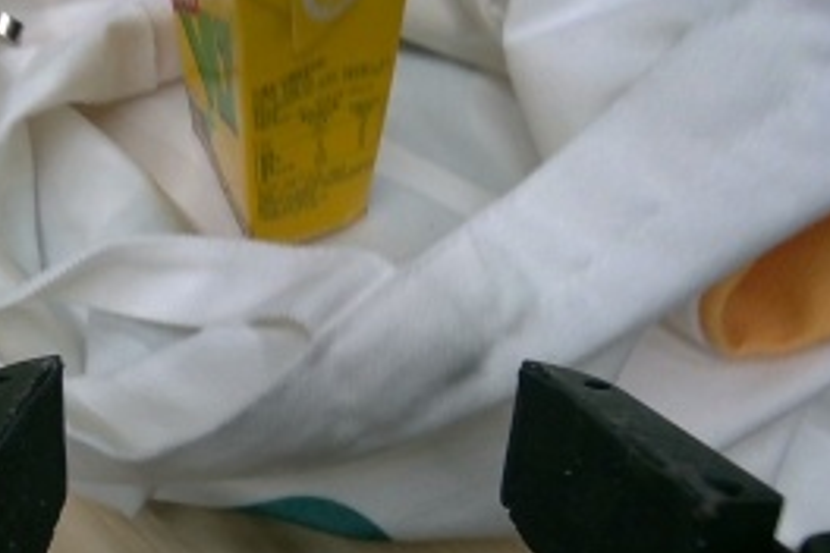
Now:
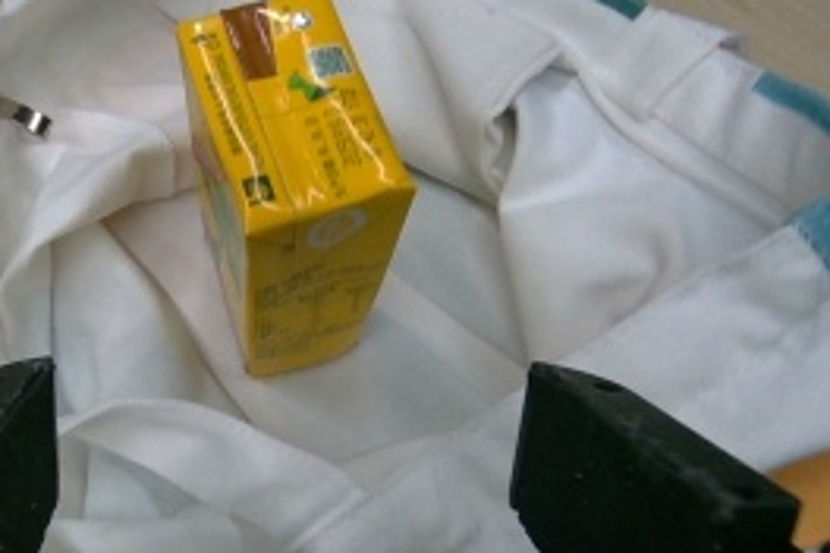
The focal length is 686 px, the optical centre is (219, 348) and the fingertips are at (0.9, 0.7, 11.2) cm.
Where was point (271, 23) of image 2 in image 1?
out of view
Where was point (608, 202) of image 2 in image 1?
[622, 11]
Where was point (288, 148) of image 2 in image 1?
out of view
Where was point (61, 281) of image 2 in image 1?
[44, 176]
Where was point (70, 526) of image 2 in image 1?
[75, 385]
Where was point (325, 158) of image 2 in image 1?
out of view
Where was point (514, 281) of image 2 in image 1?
[527, 111]
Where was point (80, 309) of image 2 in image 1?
[67, 204]
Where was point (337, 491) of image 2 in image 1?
[367, 272]
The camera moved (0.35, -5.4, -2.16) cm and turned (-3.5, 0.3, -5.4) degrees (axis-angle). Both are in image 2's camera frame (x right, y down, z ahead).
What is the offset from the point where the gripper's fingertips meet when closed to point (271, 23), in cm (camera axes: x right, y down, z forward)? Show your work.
Match in image 1: out of view, so can't triangulate
Estimated depth ≈ 16.8 cm
Right of the camera = (x - centre x) × depth / focal length = (271 - 219) × 16.8 / 686 = 1.3 cm
Down from the camera = (y - centre y) × depth / focal length = (23 - 348) × 16.8 / 686 = -8.0 cm
From the fingertips = (right, down, depth) - fingertips = (1.3, -8.0, 16.8) - (0.9, 0.7, 11.2) = (0.4, -8.7, 5.6) cm
Would the fingertips close on that exact spot? no
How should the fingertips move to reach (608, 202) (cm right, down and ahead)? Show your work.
Match in image 1: (622, 11)
Lens distortion: small
With the camera's turn undone = (622, 11) rotated by (3.5, -0.3, 5.4) degrees = (662, 0)
Disparity in y = 0 - 202 = -202 px
Pixels from centre = 0 - 348 = -348 px
Depth = (focal length × move down - pixels from centre × move ahead) / disparity = (686 × (-5.4) - (-348) × (-2.16)) / (-202) = (-3704.4 - 751.68) / (-202) = -4456.08 / (-202) = 22.1 cm
Right of the camera = (x - centre x) × depth / focal length = (608 - 219) × 22.1 / 686 = 12.5 cm
Down from the camera = (y - centre y) × depth / focal length = (202 - 348) × 22.1 / 686 = -4.7 cm
From the fingertips = (right, down, depth) - fingertips = (12.5, -4.7, 22.1) - (0.9, 0.7, 11.2) = (11.6, -5.4, 10.9) cm
Would the fingertips close on that exact spot? no
